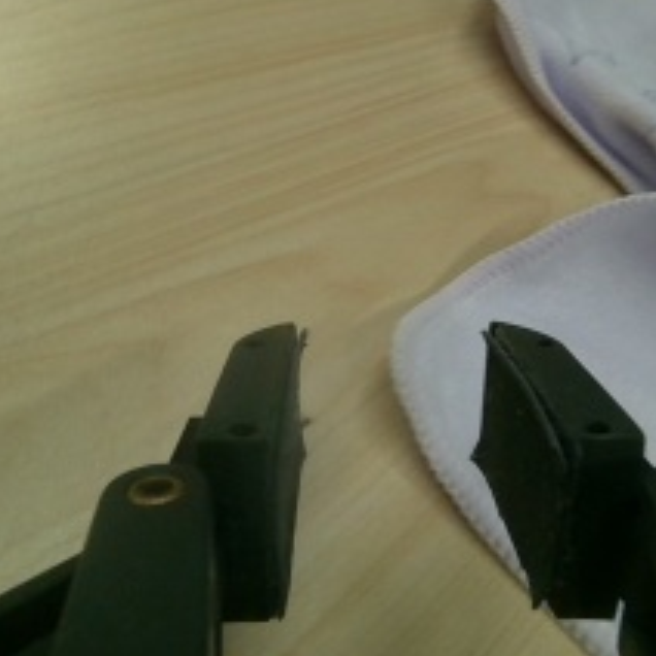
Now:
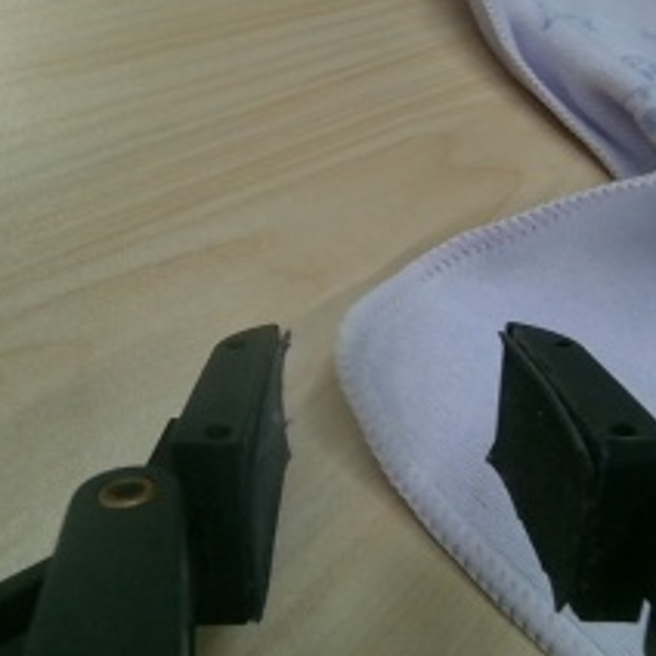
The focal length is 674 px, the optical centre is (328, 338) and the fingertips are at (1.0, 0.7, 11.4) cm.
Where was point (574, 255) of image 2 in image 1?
[594, 274]
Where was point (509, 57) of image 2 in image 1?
[539, 90]
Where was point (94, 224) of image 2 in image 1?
[164, 236]
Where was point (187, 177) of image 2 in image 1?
[246, 196]
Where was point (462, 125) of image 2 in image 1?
[496, 153]
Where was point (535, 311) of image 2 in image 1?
[563, 328]
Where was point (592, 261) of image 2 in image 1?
[612, 281]
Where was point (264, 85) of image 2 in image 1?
[313, 112]
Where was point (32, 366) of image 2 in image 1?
[113, 363]
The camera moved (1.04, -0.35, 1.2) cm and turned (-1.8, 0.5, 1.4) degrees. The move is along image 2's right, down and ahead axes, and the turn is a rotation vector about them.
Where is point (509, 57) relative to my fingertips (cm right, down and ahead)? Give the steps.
Same point in image 1: (539, 90)
Lens distortion: small
Without the rotation = (539, 90) rotated by (1.8, -0.5, -1.4) degrees = (529, 61)
Parallax in x = 529 - 509 = 20 px
Pixels from centre = 529 - 328 = 201 px
Depth = (focal length * move right - pixels from centre * move ahead) / parallax = (674 * 1.04 - 201 * 1.2) / 20 = (700.96 - 241.2) / 20 = 459.76 / 20 = 23.0 cm
Right of the camera = (x - centre x) * depth / focal length = (509 - 328) * 23.0 / 674 = 6.2 cm
Down from the camera = (y - centre y) * depth / focal length = (57 - 338) * 23.0 / 674 = -9.6 cm
Offset = (right, down, depth) - fingertips = (6.2, -9.6, 23.0) - (1.0, 0.7, 11.4) = (5.2, -10.3, 11.6) cm
Between the fingers? no
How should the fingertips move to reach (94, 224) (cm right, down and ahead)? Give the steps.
Same point in image 1: (164, 236)
Lens distortion: small
Without the rotation = (164, 236) rotated by (1.8, -0.5, -1.4) degrees = (154, 218)
Parallax in x = 154 - 94 = 60 px
Pixels from centre = 154 - 328 = -174 px
Depth = (focal length * move right - pixels from centre * move ahead) / parallax = (674 * 1.04 - (-174) * 1.2) / 60 = (700.96 - (-208.8)) / 60 = 909.76 / 60 = 15.2 cm
Right of the camera = (x - centre x) * depth / focal length = (94 - 328) * 15.2 / 674 = -5.3 cm
Down from the camera = (y - centre y) * depth / focal length = (224 - 338) * 15.2 / 674 = -2.6 cm
Offset = (right, down, depth) - fingertips = (-5.3, -2.6, 15.2) - (1.0, 0.7, 11.4) = (-6.3, -3.3, 3.8) cm
Between the fingers? no
